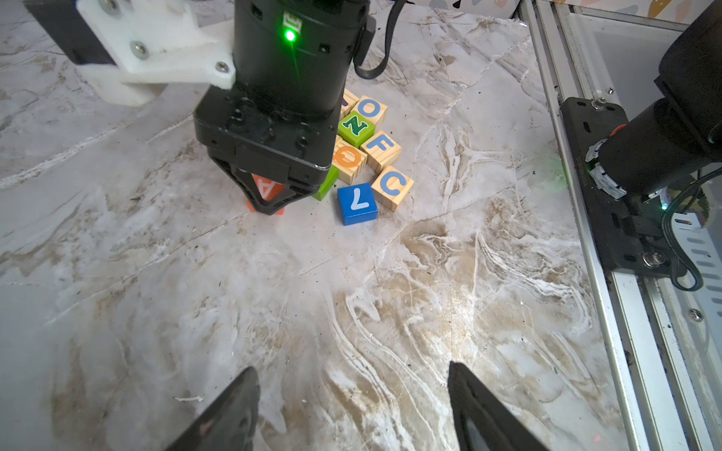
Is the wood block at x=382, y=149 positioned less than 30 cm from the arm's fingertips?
yes
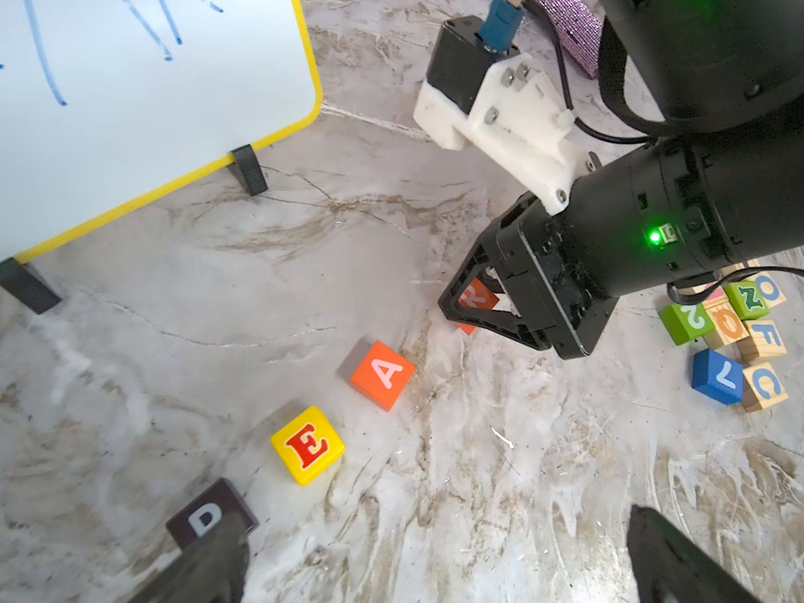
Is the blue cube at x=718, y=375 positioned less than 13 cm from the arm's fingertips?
no
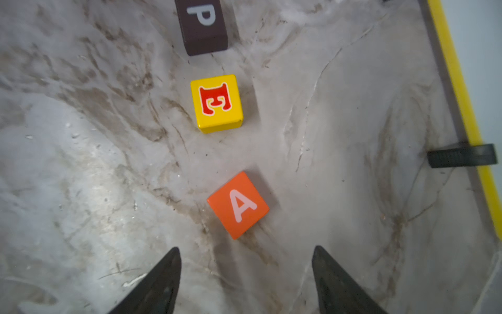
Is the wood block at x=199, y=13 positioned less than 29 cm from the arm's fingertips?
yes
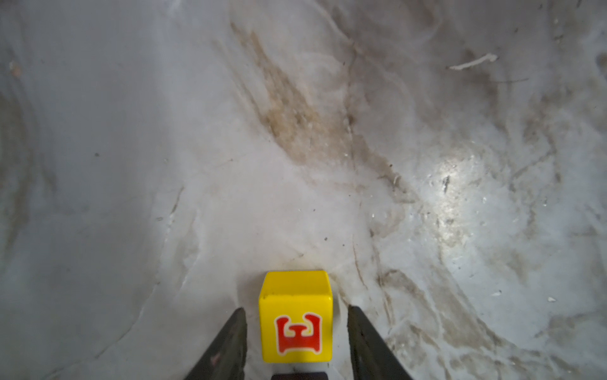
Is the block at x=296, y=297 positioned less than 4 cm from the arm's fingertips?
yes
